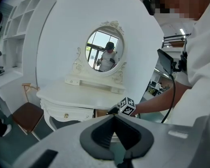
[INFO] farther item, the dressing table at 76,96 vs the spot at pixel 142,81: The spot at pixel 142,81.
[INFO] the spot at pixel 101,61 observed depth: 760 millimetres.
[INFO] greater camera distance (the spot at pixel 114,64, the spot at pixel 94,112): The spot at pixel 114,64.
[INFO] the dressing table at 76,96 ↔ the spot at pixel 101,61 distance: 510 millimetres.
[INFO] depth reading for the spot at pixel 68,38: 582 millimetres.
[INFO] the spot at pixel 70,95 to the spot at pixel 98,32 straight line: 760 millimetres.
